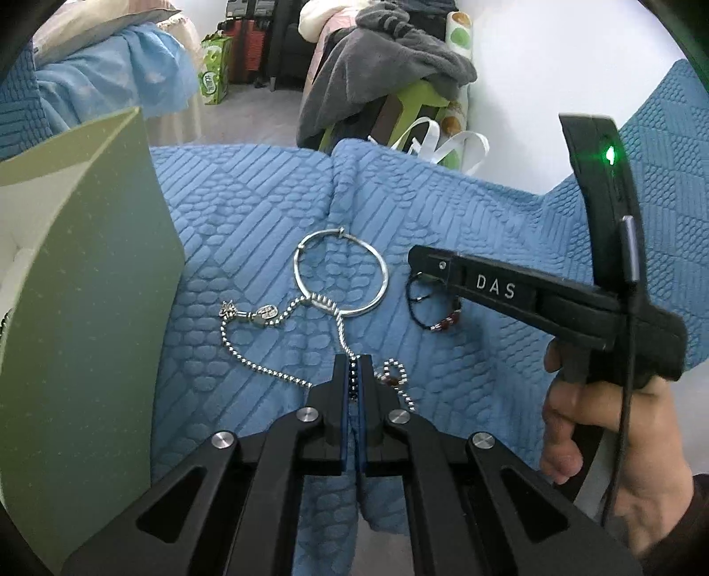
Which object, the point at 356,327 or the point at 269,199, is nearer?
the point at 356,327

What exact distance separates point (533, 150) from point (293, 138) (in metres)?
0.847

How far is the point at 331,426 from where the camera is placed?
75 millimetres

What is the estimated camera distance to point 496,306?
0.332 feet

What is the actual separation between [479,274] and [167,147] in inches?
11.98

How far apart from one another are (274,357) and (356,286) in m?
0.071

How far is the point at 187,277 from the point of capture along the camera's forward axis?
0.502 feet

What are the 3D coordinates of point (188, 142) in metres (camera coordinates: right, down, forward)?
(-0.494, -0.451, 0.621)

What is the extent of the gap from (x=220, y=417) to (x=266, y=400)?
0.091 feet

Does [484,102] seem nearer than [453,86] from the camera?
No

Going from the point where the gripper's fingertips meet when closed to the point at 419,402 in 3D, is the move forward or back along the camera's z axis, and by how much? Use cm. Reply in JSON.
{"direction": "forward", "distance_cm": 2.4}

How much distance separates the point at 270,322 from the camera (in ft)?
0.502

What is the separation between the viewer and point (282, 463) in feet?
0.185

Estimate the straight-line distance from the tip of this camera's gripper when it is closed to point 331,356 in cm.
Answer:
2.5

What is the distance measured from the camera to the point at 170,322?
0.136m

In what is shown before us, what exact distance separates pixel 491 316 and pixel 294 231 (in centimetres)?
17.3

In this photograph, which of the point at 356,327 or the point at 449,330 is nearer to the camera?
the point at 356,327

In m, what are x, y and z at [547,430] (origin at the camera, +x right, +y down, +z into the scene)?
(0.107, 0.076, 0.105)

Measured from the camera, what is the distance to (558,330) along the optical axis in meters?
0.079

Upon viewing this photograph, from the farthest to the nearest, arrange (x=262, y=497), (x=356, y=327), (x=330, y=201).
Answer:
(x=330, y=201) > (x=356, y=327) > (x=262, y=497)

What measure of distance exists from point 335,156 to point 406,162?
0.086 meters

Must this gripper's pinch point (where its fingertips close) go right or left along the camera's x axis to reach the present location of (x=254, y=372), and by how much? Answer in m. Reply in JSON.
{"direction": "left", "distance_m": 0.053}

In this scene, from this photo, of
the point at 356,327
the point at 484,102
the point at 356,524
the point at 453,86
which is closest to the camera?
the point at 356,524

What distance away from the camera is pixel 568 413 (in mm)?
95

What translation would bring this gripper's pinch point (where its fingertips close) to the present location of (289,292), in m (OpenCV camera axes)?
(-0.038, -0.034, 0.035)

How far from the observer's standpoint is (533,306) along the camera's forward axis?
0.283 feet

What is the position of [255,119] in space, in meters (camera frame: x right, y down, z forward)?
(-0.416, -0.746, 0.956)
